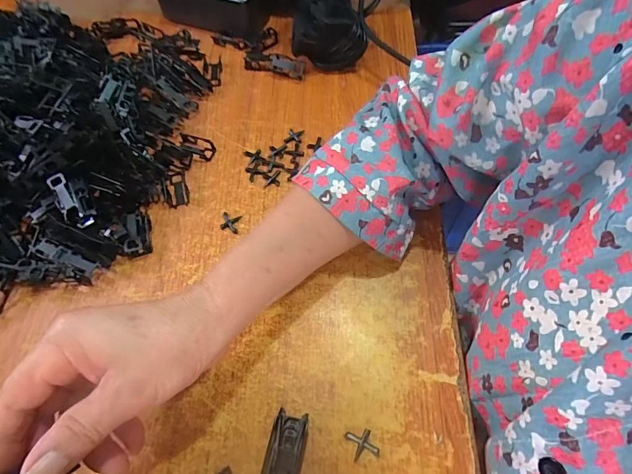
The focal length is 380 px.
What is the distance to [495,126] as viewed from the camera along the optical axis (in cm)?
23.1

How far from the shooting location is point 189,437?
0.260m

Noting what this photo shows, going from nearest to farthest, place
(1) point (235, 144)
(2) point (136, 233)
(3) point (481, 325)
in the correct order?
(3) point (481, 325)
(2) point (136, 233)
(1) point (235, 144)

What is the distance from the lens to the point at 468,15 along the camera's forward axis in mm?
937

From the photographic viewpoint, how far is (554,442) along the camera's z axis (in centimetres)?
18.4

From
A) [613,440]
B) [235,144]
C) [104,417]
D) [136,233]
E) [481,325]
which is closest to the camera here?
[613,440]

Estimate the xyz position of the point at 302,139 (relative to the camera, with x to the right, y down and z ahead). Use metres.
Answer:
(-0.014, -0.098, 0.386)

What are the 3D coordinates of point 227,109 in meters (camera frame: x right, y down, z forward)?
(-0.096, -0.137, 0.413)

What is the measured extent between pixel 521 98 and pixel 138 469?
324 millimetres

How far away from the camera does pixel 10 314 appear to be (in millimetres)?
310

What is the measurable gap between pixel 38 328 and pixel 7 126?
0.170m

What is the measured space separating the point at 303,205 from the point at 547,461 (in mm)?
194

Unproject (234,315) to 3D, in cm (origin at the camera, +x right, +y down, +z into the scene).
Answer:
(-4.9, 4.7, 22.8)

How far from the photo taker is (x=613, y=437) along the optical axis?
16.7cm

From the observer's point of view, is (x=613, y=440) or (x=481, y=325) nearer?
(x=613, y=440)

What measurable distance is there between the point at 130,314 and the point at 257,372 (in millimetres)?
107

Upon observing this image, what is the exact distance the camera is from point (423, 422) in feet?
0.846

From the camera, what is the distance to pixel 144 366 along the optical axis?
200 mm

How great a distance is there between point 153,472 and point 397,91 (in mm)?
315

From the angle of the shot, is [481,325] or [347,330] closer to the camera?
[481,325]

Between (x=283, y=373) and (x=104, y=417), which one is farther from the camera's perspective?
(x=283, y=373)

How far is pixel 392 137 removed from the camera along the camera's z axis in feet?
0.879

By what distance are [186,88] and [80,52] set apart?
122 mm
